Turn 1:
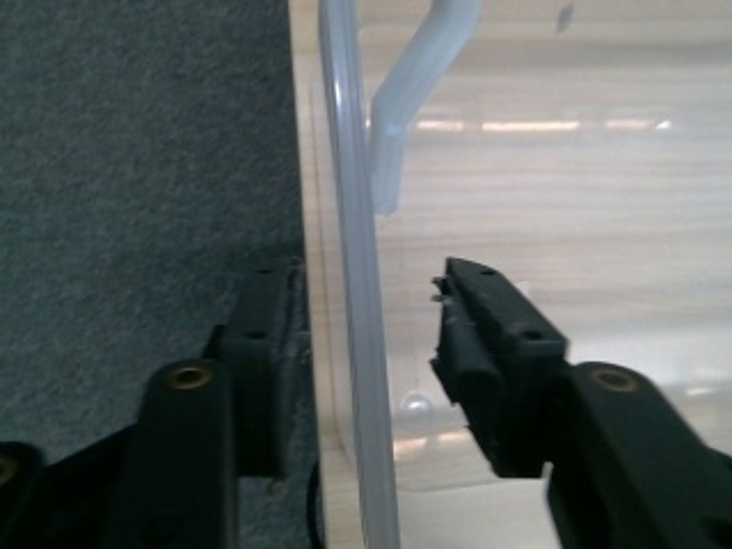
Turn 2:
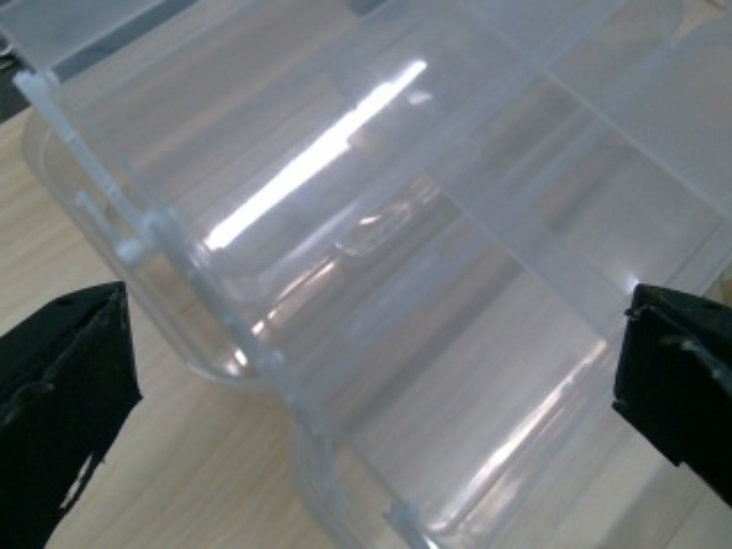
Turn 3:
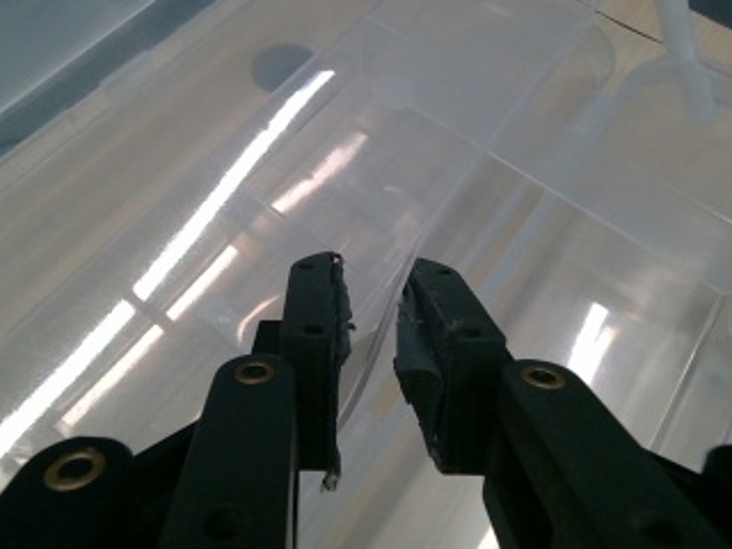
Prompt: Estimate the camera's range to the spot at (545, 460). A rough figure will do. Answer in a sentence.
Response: The image puts the spot at (545, 460) at a depth of 6 centimeters.

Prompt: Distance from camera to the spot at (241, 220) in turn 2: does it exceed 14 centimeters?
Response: Yep.

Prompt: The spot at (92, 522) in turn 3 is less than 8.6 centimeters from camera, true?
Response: Yep.

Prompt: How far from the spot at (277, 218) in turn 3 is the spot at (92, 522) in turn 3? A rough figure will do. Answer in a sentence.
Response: The segment joining the spot at (92, 522) in turn 3 and the spot at (277, 218) in turn 3 has a length of 25 centimeters.

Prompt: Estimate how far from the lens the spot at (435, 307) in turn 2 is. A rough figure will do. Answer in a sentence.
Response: Along the camera's viewing axis, the spot at (435, 307) in turn 2 is 30 centimeters out.

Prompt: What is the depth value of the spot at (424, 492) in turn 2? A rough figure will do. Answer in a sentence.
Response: Looking through the camera, the spot at (424, 492) in turn 2 is about 27 centimeters away.

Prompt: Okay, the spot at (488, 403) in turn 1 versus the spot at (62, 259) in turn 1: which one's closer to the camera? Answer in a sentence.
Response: Comparing the spot at (488, 403) in turn 1 and the spot at (62, 259) in turn 1, the smaller distance from the camera belongs to the spot at (488, 403) in turn 1.

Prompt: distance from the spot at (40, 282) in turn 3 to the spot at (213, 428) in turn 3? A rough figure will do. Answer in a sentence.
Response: As the crow flies, the spot at (40, 282) in turn 3 to the spot at (213, 428) in turn 3 is 26 centimeters.

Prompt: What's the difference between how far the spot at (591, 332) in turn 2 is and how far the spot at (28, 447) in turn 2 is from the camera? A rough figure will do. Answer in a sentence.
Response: Relative to the camera, the spot at (591, 332) in turn 2 is deeper than the spot at (28, 447) in turn 2 by 25 centimeters.

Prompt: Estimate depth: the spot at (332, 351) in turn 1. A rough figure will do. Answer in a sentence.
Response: The spot at (332, 351) in turn 1 lies at roughly 18 centimeters from the camera.

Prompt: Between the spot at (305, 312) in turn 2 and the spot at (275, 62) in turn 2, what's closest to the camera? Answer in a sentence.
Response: For the spot at (305, 312) in turn 2 versus the spot at (275, 62) in turn 2, closer to the camera is the spot at (305, 312) in turn 2.

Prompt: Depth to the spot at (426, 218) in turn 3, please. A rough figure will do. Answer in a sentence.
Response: The spot at (426, 218) in turn 3 lies at roughly 30 centimeters from the camera.

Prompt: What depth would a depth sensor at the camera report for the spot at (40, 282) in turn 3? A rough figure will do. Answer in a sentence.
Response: Along the camera's viewing axis, the spot at (40, 282) in turn 3 is 26 centimeters out.

